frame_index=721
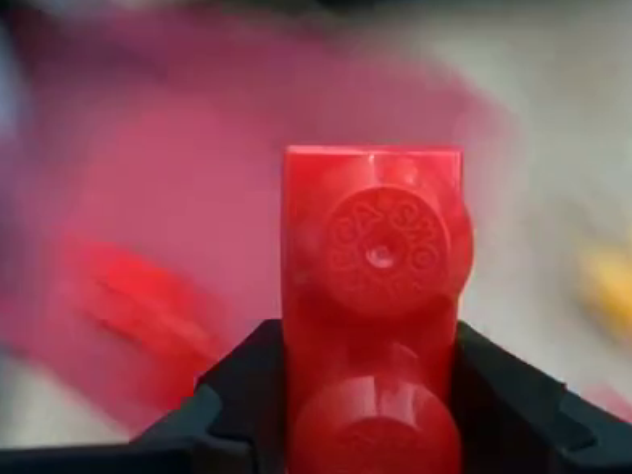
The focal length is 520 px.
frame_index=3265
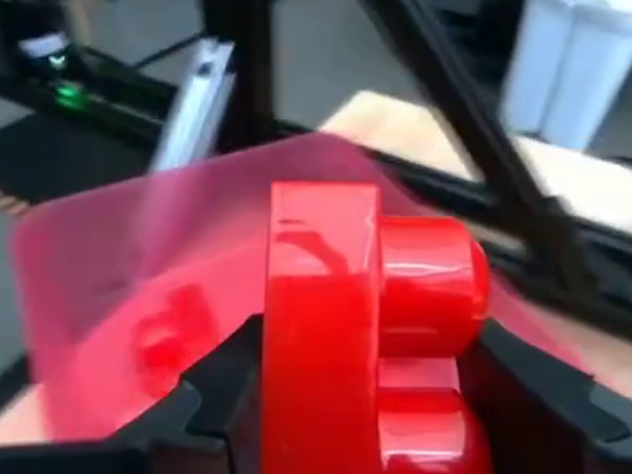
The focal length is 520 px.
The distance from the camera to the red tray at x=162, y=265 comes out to 32cm.
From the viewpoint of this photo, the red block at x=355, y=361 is 8cm away.
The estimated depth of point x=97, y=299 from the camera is 29cm.
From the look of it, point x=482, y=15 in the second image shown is 232cm from the camera.
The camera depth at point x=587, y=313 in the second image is 29cm.
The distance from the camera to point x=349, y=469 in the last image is 8cm.
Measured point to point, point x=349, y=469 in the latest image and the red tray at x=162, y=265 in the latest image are 26cm apart.
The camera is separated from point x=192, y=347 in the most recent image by 27cm.
